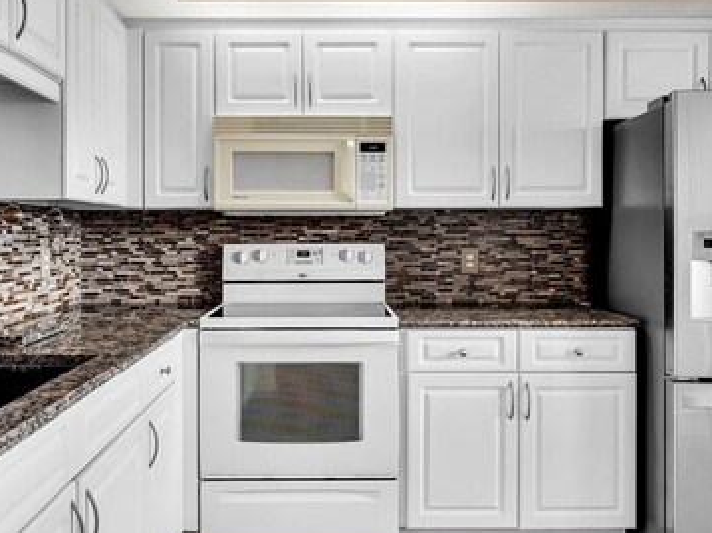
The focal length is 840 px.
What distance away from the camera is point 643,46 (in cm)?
354

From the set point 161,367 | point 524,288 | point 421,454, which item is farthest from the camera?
point 524,288

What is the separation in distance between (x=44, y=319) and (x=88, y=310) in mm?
512

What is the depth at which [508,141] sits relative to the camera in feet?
11.5

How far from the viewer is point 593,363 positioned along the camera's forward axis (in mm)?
3243

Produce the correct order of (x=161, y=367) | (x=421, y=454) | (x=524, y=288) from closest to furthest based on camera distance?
(x=161, y=367)
(x=421, y=454)
(x=524, y=288)

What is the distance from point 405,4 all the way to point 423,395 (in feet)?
5.02

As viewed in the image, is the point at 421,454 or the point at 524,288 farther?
the point at 524,288

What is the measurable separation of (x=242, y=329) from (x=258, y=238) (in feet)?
2.43

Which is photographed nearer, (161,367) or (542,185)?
(161,367)

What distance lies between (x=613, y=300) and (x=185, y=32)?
213 centimetres

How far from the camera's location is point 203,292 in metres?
3.78

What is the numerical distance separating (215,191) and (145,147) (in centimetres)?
35

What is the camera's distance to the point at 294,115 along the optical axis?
11.4 feet

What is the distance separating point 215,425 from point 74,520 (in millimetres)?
1457

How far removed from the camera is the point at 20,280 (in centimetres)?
310

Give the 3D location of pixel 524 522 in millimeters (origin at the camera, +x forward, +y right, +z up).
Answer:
(3258, 655, -996)

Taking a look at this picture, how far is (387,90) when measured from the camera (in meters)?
3.50

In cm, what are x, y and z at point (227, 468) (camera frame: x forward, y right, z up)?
(314, -49, -77)

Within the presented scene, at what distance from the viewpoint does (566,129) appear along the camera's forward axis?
3.53 meters

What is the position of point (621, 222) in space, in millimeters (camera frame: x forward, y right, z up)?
(3472, 1096, 180)

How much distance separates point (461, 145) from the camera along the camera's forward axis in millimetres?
3516
